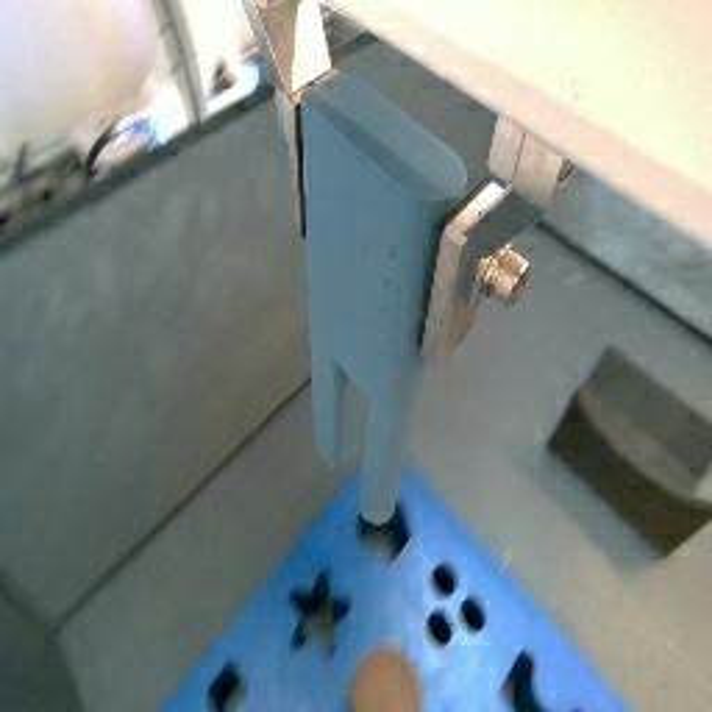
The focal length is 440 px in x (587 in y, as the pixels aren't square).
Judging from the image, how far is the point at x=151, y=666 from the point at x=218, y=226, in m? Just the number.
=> 0.291
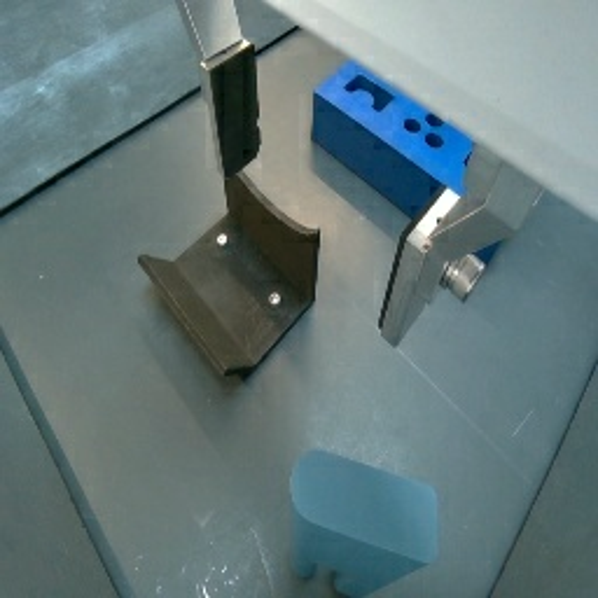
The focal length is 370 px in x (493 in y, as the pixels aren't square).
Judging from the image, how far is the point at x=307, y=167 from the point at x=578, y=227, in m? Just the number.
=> 0.300
